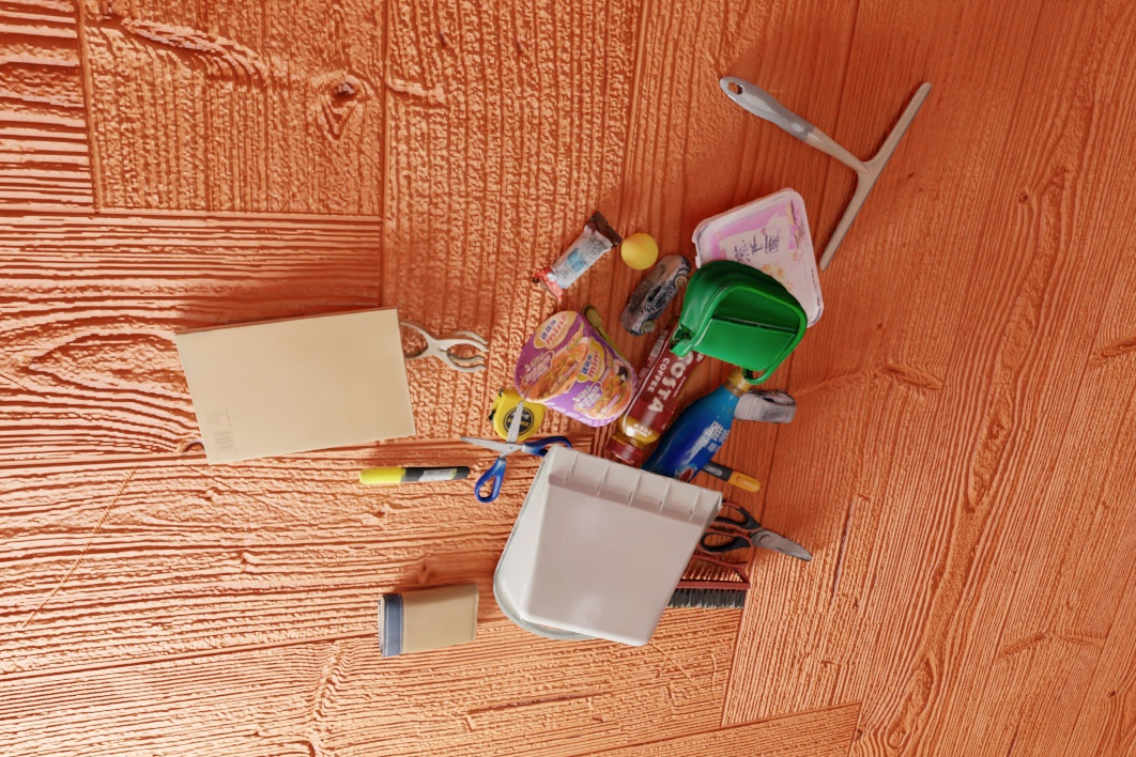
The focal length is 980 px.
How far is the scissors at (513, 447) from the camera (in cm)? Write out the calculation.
Edges: (476, 499), (565, 437)
Real size across the line of sight ≈ 12.2 cm
Size in the image = √((565 − 476)² + (499 − 437)²) = 108 px
Depth = focal length × real size ÷ size in the image = 980 × 12.2 ÷ 108 = 110.7 cm
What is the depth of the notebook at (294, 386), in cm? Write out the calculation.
Edges: (190, 400), (406, 369)
Real size across the line of sight ≈ 22.2 cm
Size in the image = √((406 − 190)² + (400 − 369)²) = 218 px
Depth = focal length × real size ÷ size in the image = 980 × 22.2 ÷ 218 = 99.8 cm
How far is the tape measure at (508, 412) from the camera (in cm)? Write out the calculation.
Edges: (492, 406), (539, 429)
Real size across the line of sight ≈ 6.0 cm
Size in the image = √((539 − 492)² + (429 − 406)²) = 52 px
Depth = focal length × real size ÷ size in the image = 980 × 6.0 ÷ 52 = 113.1 cm
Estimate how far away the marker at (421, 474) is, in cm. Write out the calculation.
Edges: (358, 476), (469, 474)
Real size across the line of sight ≈ 12.4 cm
Size in the image = √((469 − 358)² + (476 − 474)²) = 111 px
Depth = focal length × real size ÷ size in the image = 980 × 12.4 ÷ 111 = 109.5 cm
